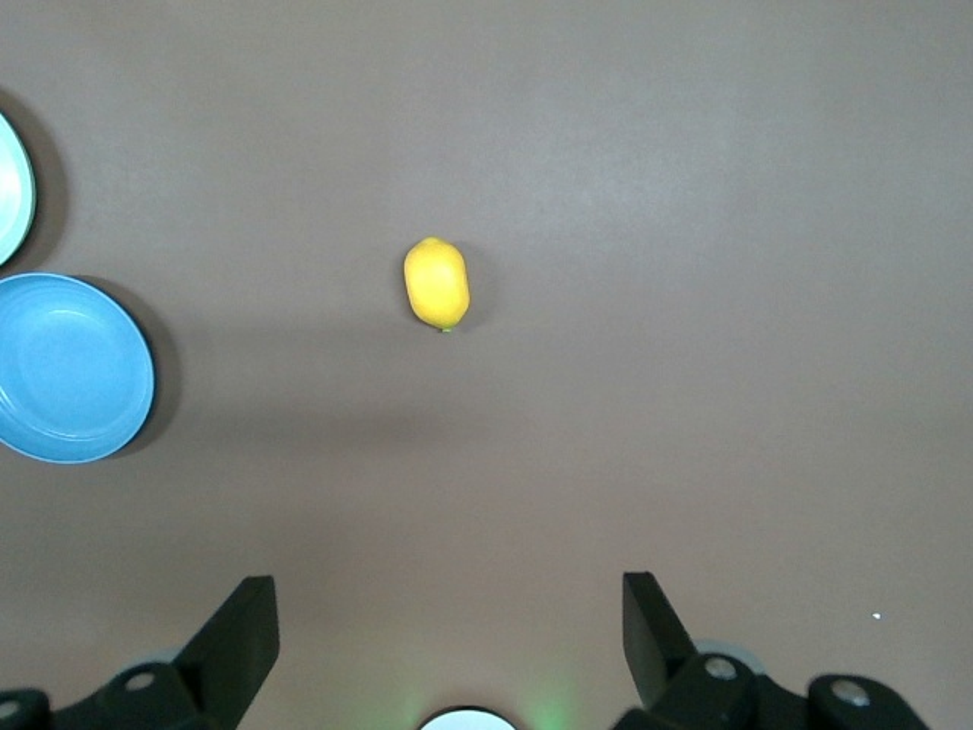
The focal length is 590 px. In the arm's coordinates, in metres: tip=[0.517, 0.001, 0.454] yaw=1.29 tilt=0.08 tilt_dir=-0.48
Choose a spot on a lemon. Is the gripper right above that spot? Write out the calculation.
Lemon: pixel (437, 285)
Going straight down, the gripper lands at: (482, 338)
Gap right in the picture ≈ -0.040 m
Gap up in the picture ≈ 0.057 m
Picture right, in the arm's axes = (cos(yaw), sin(yaw)) = (cos(1.29), sin(1.29)) = (0.277, 0.961)
Picture up, in the arm's axes = (-sin(yaw), cos(yaw)) = (-0.961, 0.277)
Move = gap right × picture right + gap up × picture up = -0.040 × (0.277, 0.961) + 0.057 × (-0.961, 0.277) = (-0.066, -0.023) m
Target = tip + move = (0.517, 0.001) + (-0.066, -0.023) = (0.451, -0.022) m
Distance to move = √((-0.066)² + (-0.023)²) = 0.070 m
Lined up (within 0.02 m)? 0.070 ≥ 0.02, so no
